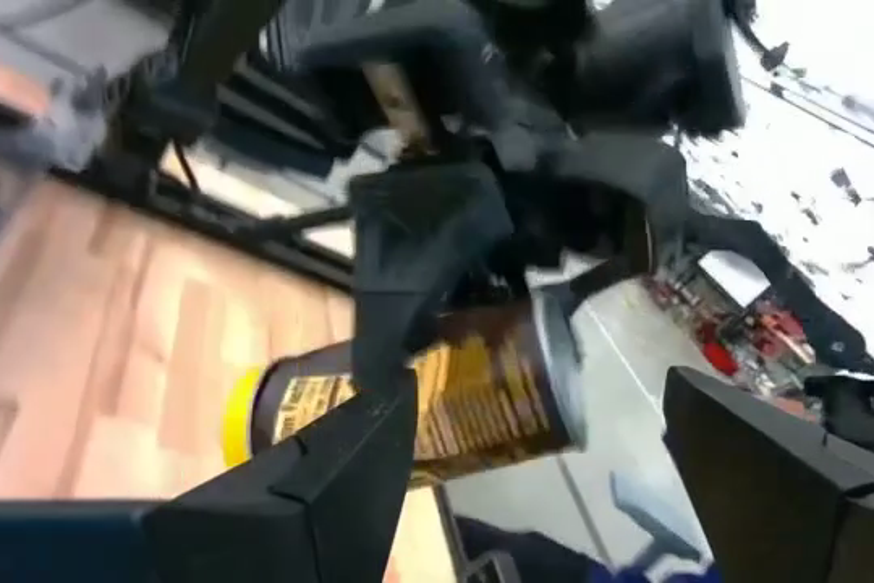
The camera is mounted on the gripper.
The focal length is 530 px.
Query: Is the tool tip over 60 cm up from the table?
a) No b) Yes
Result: a) No
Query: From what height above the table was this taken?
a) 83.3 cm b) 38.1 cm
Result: b) 38.1 cm
